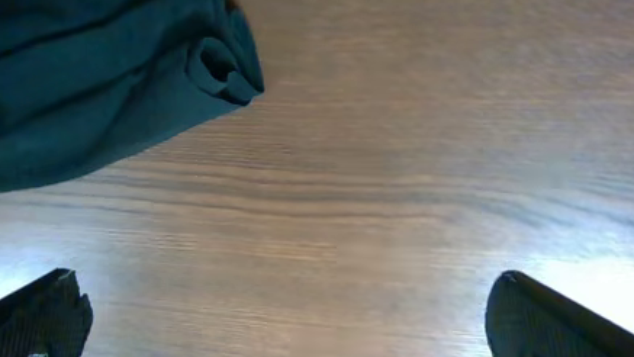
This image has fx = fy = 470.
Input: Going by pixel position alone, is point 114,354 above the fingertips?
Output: no
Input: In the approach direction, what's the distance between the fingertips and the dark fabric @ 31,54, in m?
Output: 0.229 metres
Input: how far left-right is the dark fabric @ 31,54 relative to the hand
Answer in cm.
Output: left by 17.1 centimetres
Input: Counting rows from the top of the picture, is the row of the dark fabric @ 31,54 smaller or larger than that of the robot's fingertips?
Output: smaller
